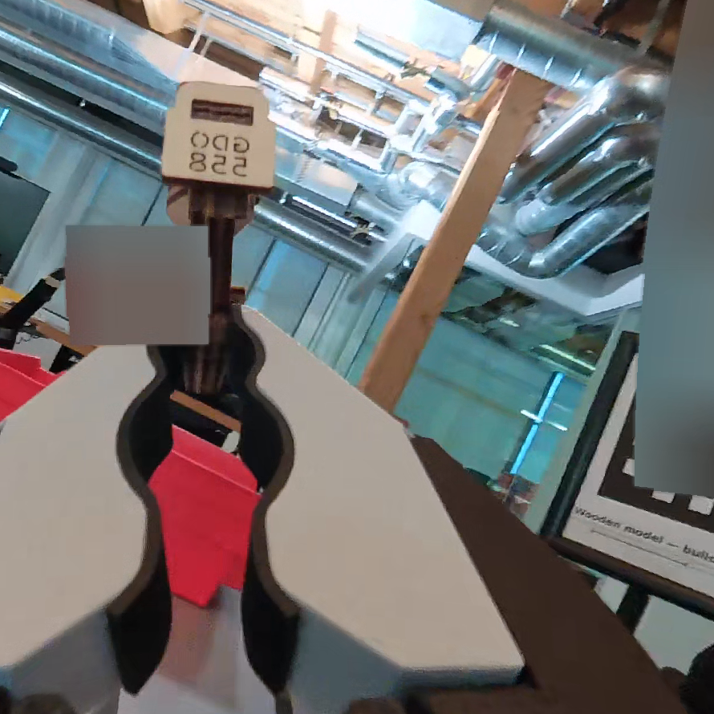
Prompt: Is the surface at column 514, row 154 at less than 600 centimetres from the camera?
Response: yes

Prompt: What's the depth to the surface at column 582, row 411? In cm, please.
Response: Roughly 429.9 centimetres.

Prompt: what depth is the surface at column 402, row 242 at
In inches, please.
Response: I'd say 199.1 inches.

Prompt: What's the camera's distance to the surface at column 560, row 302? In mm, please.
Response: Somewhere near 4777 millimetres.

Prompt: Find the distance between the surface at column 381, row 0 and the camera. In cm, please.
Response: About 277.1 centimetres from the camera.

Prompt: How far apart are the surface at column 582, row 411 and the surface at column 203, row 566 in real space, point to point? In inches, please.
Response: It's about 159.9 inches.

